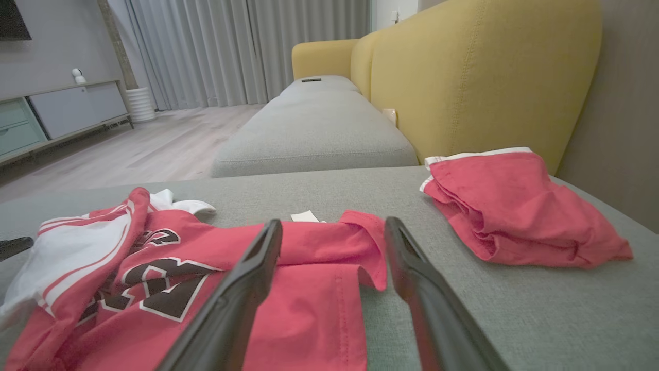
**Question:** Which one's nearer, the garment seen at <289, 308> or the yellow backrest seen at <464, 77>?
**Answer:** the garment

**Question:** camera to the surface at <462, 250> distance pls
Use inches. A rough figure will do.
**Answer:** about 10 inches

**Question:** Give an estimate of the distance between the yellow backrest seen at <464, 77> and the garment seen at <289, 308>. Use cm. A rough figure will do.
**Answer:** about 56 centimetres

